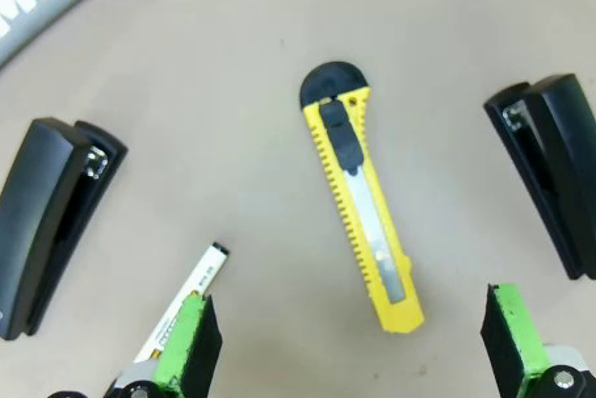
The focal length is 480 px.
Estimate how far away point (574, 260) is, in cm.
25.2
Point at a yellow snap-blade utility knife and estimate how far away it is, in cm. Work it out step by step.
Position in the image: (361, 202)
Endpoints: (327, 63), (391, 332)
Span in pixels = sqrt((391 - 327)^2 + (332 - 63)^2) = 277 px
Actual span ≈ 14.5 cm
Depth = focal length * actual span / span in pixels = 480 * 14.5 / 277 = 25.1 cm
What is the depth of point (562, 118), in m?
0.217
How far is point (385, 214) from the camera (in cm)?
24.2
